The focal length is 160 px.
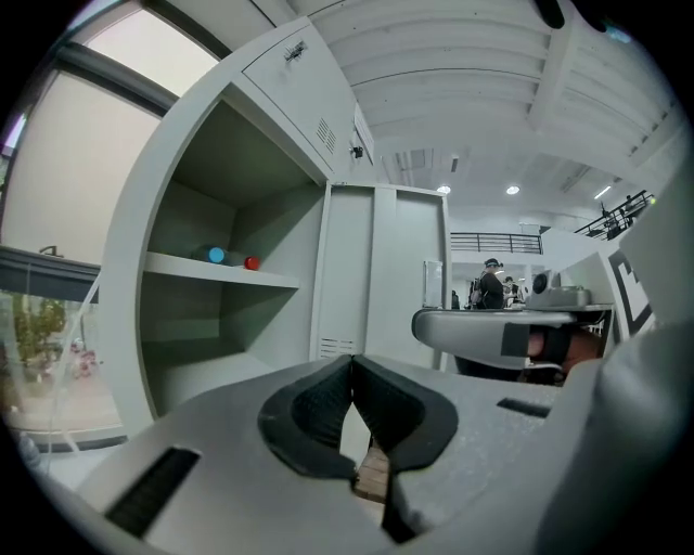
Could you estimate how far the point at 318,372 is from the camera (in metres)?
0.080

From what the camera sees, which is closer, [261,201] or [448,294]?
[448,294]

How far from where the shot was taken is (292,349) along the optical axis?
31.9 cm

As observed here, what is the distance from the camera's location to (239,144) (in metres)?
0.217

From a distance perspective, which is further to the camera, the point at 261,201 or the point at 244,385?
the point at 261,201

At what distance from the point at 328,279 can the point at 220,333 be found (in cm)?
45.3

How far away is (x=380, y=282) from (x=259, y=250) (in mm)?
324

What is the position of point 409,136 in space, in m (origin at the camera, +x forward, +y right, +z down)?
(1.257, 0.601, -1.368)

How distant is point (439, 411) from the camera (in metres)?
0.044

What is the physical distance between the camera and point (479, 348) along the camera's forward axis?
0.073 meters

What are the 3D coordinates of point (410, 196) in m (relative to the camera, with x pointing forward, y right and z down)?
(0.319, 0.134, -0.170)

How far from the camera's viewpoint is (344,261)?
30.9cm

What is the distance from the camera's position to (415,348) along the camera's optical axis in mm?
287

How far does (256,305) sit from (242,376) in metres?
0.173

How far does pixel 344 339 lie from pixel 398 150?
1.920m

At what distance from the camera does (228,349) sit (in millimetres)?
374

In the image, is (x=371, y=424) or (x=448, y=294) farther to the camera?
(x=448, y=294)

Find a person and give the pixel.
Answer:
(490, 284)
